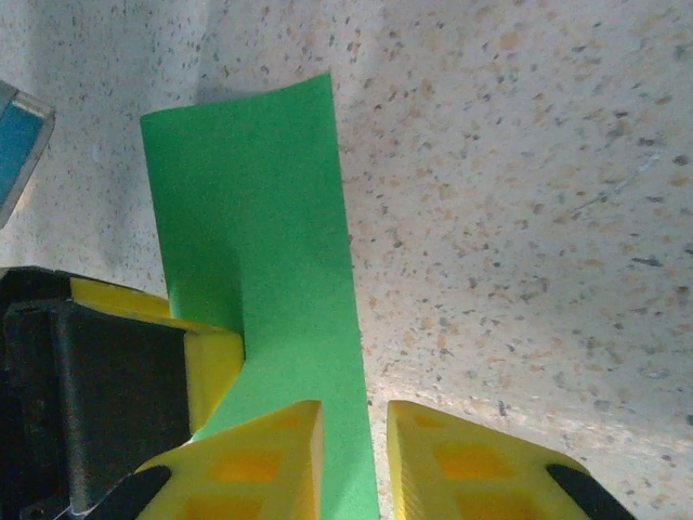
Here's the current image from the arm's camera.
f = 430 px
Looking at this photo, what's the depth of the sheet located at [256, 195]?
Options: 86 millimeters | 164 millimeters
164 millimeters

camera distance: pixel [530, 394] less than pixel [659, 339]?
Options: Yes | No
No

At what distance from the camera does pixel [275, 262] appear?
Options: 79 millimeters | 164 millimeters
164 millimeters

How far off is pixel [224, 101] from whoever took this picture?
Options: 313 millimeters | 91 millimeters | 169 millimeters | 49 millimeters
169 millimeters

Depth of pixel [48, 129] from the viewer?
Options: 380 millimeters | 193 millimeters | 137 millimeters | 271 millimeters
137 millimeters

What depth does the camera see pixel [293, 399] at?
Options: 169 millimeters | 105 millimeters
169 millimeters

